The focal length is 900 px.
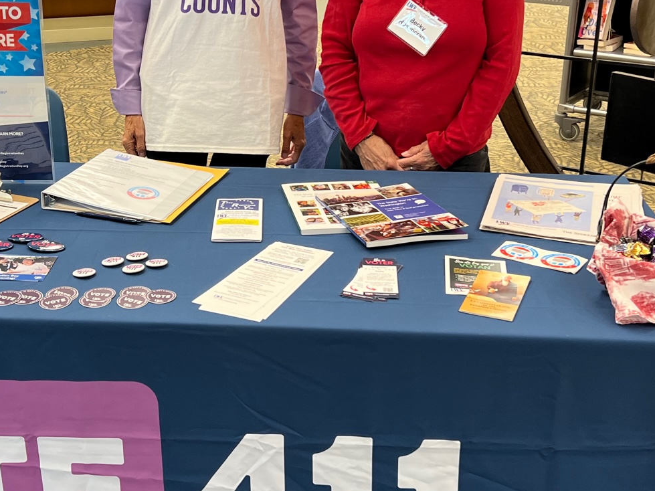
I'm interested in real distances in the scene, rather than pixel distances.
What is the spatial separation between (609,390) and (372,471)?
391mm

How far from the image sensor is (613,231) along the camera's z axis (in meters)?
1.55

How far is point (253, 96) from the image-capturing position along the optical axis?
2.22 meters

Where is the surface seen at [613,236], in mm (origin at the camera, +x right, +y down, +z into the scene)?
(474, -18, 1556)

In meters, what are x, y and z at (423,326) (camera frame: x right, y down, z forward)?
(0.15, 0.12, 1.43)

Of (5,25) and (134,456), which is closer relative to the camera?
(134,456)

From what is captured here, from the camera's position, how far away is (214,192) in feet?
6.46

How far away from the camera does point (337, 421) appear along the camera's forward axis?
58.1 inches

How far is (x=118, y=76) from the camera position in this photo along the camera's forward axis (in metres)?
2.28

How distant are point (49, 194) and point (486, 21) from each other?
3.54 ft

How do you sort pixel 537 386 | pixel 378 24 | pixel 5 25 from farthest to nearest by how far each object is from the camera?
pixel 378 24
pixel 5 25
pixel 537 386

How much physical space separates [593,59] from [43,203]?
1.49 m

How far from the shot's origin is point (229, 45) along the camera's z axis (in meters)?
2.16

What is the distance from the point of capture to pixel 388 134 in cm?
223

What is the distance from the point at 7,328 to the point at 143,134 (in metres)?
0.98

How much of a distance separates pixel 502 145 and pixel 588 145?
45 centimetres

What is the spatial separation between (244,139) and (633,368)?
1.15m

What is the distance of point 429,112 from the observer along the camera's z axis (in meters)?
2.18

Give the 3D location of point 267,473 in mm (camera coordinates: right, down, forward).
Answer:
(-101, 373, 1514)

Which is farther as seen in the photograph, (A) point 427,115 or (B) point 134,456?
(A) point 427,115

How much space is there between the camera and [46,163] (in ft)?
6.34

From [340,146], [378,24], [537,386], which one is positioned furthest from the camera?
[340,146]

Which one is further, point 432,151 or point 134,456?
point 432,151
